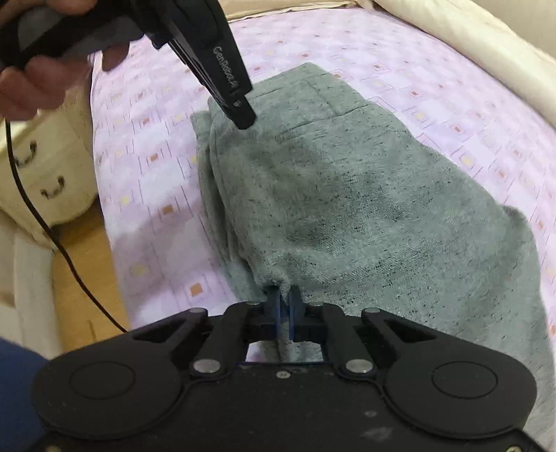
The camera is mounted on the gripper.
<question>Estimate depth: the purple patterned bed at [434, 70]. (in centimetres)</question>
<answer>27.5 centimetres</answer>
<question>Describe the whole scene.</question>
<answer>A piece of grey-green fabric lies partly bunched up on a pale purple patterned cover, with black gripper jaws at the bottom of the view closing on its edge. Another black gripper, held by a hand, reaches in from the upper left. A pale piece of furniture with dark handles and a wooden floor can be seen at the left.</answer>
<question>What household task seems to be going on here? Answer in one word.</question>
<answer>Folding</answer>
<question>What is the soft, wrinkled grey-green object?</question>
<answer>A piece of fabric, possibly clothing</answer>
<question>In this picture, how far from the camera is the spot at pixel [231, 239] (centimetres)?</question>
<answer>16.7 centimetres</answer>
